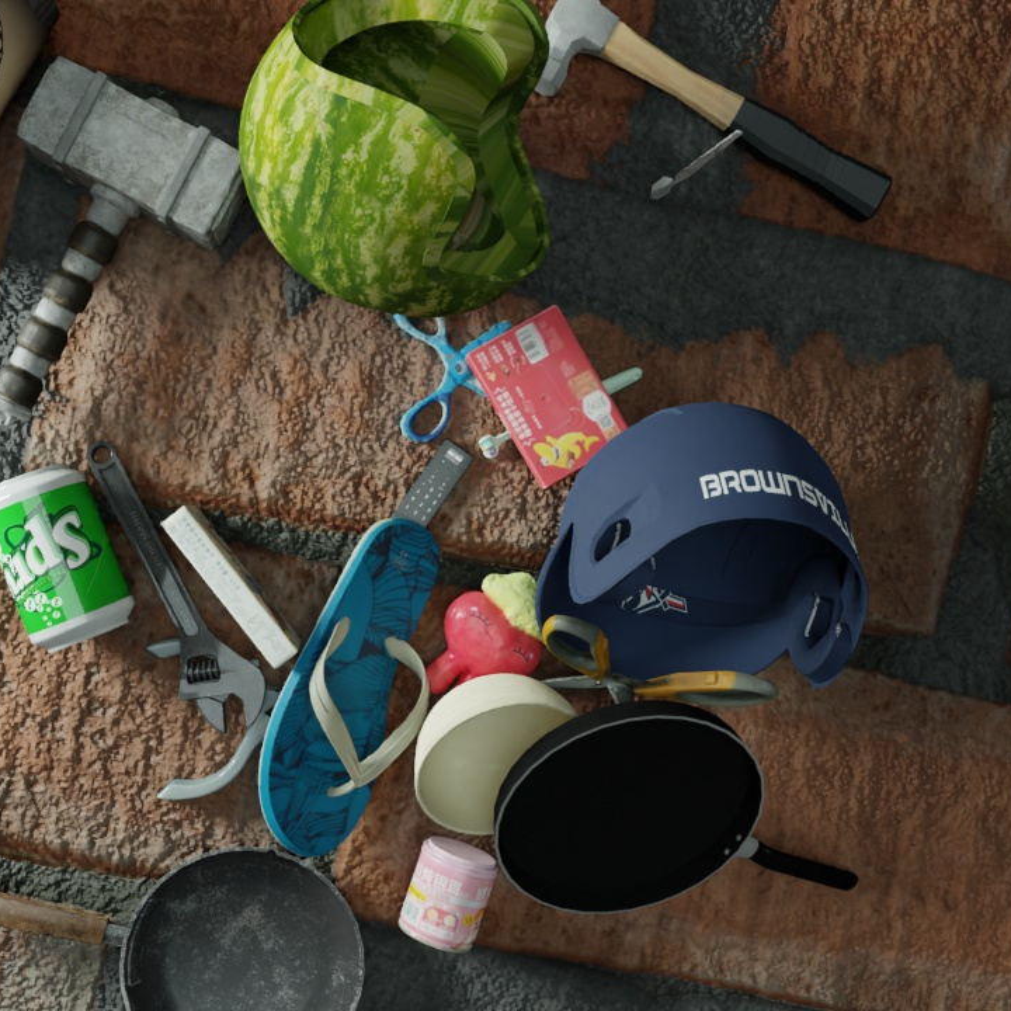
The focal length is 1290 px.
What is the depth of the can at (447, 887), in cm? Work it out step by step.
Edge pixels: (465, 843), (430, 947)
Actual size: about 9.3 cm
Apparent size = sqrt((465 - 430)^2 + (947 - 843)^2) = 110 px
Distance from the camera = focal length * actual size / apparent size = 1290 * 9.3 / 110 = 109.1 cm
